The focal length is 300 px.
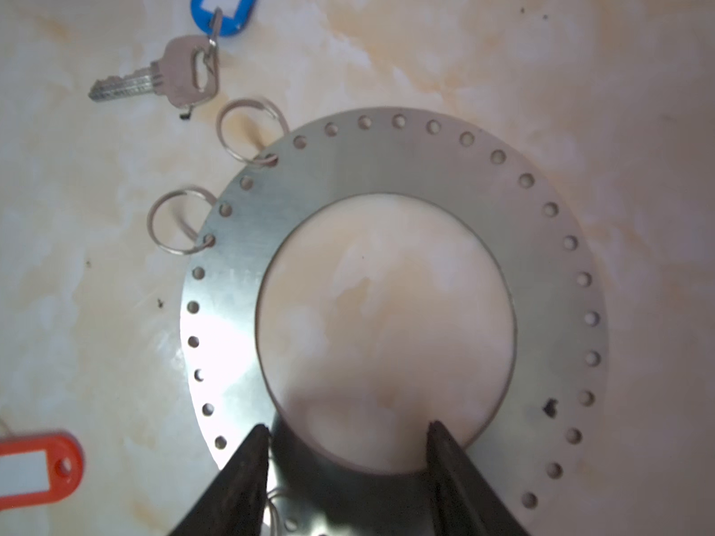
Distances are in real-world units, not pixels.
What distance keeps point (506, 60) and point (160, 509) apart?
7.46 inches

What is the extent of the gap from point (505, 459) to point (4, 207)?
0.677 ft

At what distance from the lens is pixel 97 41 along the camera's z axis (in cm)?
11.6

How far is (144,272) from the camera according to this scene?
0.110 meters

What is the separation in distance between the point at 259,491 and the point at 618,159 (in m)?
0.144

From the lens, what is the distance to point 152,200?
4.36 inches

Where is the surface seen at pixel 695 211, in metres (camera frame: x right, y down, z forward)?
(0.103, -0.016, 0.096)

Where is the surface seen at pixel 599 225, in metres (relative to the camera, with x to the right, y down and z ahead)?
(0.076, -0.013, 0.098)

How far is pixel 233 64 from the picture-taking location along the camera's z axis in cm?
11.1

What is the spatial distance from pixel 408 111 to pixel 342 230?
0.045 meters

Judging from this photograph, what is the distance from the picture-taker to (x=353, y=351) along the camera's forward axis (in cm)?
10.2

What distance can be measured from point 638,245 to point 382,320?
0.082 metres

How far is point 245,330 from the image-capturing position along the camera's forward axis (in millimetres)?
105

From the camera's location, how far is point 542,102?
101mm

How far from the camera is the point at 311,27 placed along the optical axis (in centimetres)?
10.9

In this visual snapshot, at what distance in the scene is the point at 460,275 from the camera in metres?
0.101

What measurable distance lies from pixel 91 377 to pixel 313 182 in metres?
0.108

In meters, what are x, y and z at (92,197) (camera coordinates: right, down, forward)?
(-0.103, -0.026, 0.113)
